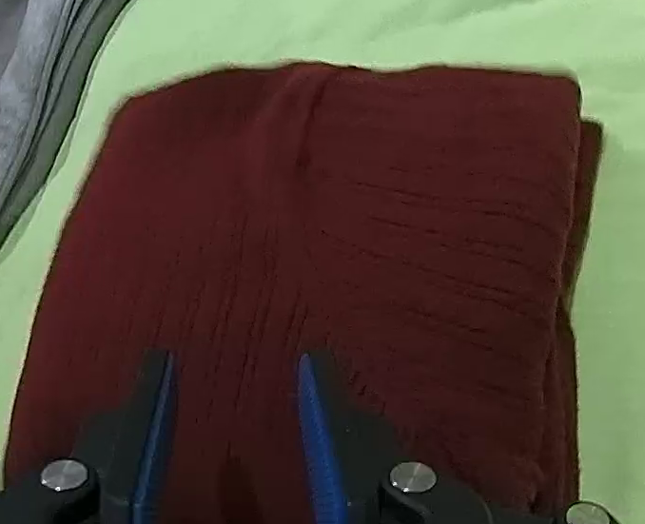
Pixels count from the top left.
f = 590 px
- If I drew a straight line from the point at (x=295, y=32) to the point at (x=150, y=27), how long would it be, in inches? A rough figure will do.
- 7 in
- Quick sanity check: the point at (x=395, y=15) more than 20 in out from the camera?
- No
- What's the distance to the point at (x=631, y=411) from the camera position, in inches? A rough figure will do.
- 7 in
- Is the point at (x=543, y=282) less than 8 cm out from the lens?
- No
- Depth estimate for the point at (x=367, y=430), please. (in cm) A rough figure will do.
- 9 cm
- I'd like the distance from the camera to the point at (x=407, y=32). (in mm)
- 291 mm
